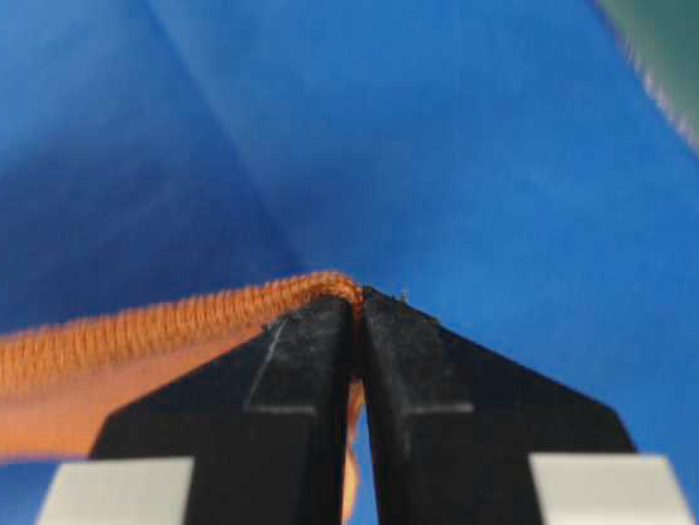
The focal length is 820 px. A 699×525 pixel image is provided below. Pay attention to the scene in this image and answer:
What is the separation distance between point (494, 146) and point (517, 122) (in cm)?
1.4

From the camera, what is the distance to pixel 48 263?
1.043ft

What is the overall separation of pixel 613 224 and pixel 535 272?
3.7 centimetres

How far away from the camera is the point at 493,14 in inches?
13.72

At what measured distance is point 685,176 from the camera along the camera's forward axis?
330 millimetres

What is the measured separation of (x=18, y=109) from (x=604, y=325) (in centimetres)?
24.9

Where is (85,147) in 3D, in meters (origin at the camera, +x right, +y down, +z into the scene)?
(-0.106, -0.046, 0.331)

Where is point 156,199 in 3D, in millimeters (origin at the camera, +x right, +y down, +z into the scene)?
(-77, -25, 325)

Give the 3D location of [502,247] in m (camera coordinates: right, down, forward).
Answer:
(0.060, -0.006, 0.322)

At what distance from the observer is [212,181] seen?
1.075ft

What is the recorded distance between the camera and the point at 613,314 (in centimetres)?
31.6

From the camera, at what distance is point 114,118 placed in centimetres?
33.4

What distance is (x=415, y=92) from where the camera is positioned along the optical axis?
1.111ft

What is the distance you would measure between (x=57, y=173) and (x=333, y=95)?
11.5cm

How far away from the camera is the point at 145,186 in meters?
0.327

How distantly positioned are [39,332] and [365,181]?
13.8 cm

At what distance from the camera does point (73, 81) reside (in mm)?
339

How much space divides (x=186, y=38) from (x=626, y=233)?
0.196 metres
